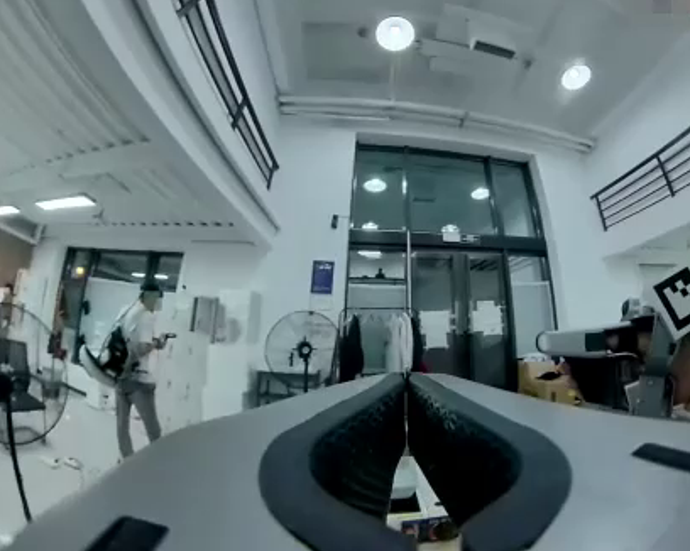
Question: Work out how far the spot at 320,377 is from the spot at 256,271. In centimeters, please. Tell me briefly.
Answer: About 174 cm.

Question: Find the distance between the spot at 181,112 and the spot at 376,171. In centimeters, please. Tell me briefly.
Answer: 351 cm or so.

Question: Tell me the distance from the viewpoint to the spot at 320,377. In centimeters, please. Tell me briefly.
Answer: That's 331 cm.

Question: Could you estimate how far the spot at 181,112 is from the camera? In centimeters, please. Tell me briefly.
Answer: 154 cm from the camera.

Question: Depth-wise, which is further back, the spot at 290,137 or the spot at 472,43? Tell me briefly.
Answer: It's the spot at 290,137.

